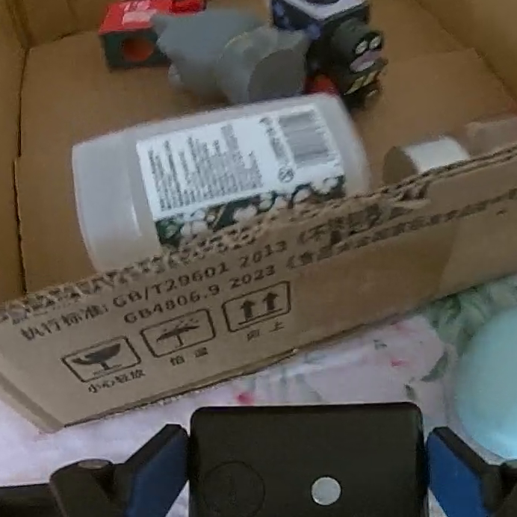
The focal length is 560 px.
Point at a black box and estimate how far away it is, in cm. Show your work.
Location: (308, 491)
Edge pixels: (189, 497), (426, 489)
Apparent size = sqrt((426 - 189)^2 + (497 - 489)^2) = 237 px
Actual size ≈ 6.2 cm
Depth = focal length * actual size / apparent size = 560 * 6.2 / 237 = 14.6 cm
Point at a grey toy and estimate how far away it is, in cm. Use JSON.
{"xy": [234, 57], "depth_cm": 20.6}
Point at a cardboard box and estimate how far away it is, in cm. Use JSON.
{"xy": [196, 319], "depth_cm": 15.3}
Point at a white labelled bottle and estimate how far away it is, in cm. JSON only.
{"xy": [219, 177], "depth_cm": 14.5}
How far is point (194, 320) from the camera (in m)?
0.152
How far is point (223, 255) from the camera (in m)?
0.132
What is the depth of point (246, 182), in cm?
14.6
